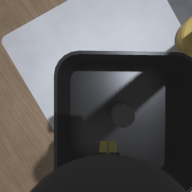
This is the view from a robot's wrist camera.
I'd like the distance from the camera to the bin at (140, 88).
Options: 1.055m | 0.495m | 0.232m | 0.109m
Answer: 0.232m
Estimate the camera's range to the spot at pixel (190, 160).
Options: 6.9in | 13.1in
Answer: 6.9in
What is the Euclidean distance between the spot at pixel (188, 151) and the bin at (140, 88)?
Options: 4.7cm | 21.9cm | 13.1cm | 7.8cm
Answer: 13.1cm
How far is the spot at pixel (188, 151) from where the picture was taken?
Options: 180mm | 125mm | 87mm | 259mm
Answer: 180mm
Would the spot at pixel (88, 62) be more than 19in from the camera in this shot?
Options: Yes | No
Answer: No
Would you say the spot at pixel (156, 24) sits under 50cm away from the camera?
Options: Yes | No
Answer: Yes
